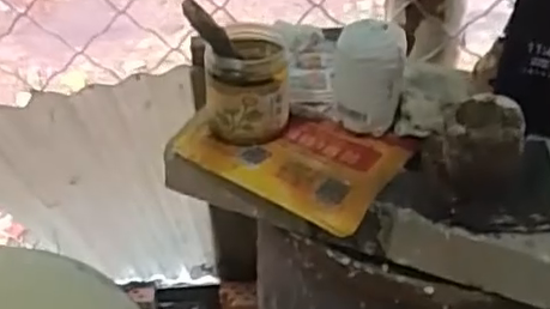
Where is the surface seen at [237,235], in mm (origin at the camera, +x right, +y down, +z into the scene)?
(-84, 183, 1621)

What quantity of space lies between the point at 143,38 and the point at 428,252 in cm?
240.4

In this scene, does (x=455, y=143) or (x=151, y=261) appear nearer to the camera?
(x=455, y=143)

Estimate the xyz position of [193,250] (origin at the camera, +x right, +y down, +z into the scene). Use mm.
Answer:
(-182, 216, 1600)

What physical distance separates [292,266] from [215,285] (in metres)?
1.008

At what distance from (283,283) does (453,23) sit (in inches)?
34.89

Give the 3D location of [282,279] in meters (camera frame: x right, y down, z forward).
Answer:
(0.008, 0.134, 0.765)

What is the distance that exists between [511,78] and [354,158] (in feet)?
0.600

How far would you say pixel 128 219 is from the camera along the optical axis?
1.404 metres

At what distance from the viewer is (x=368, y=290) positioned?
0.684m

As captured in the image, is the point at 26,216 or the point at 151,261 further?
the point at 151,261

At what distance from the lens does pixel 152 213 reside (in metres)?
1.376

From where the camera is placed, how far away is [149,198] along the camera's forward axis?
1.263 m

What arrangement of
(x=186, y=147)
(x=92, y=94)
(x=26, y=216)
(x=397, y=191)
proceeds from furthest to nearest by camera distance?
(x=26, y=216) > (x=92, y=94) > (x=186, y=147) > (x=397, y=191)

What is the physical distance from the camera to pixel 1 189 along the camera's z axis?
115.9cm

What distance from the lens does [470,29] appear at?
4.898ft

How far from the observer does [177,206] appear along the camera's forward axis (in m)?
1.300

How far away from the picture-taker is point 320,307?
0.738 metres

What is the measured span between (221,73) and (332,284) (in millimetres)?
233

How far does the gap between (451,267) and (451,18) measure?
35.59 inches

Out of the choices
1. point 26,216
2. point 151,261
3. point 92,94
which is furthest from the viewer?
point 151,261

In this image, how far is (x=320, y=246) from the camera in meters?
0.698

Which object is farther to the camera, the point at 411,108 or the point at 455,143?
the point at 411,108
